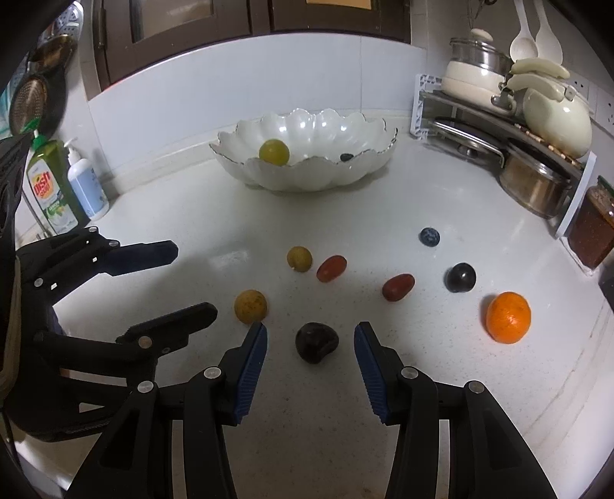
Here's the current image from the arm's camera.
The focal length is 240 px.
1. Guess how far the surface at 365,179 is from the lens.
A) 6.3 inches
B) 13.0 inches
B
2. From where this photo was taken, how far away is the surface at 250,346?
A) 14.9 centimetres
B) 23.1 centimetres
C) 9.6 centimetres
C
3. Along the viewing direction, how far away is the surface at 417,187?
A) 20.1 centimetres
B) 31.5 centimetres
B
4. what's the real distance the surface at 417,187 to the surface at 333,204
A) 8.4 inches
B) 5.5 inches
B
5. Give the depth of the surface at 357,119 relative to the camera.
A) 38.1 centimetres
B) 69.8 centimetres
A
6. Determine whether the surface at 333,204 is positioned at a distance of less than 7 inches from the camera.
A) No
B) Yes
A
